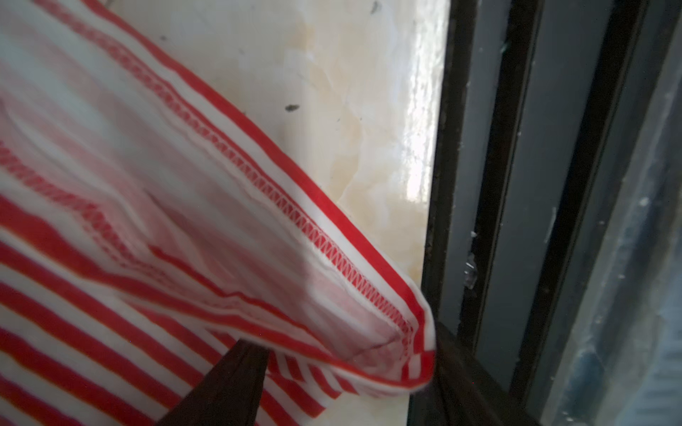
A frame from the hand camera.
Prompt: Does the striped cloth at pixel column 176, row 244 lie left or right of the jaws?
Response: Looks like left.

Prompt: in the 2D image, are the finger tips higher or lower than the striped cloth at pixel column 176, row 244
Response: In the 2D image, the finger tips appear lower than the striped cloth at pixel column 176, row 244.

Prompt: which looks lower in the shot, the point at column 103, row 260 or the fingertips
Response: In the shot, the fingertips appear lower than the point at column 103, row 260.

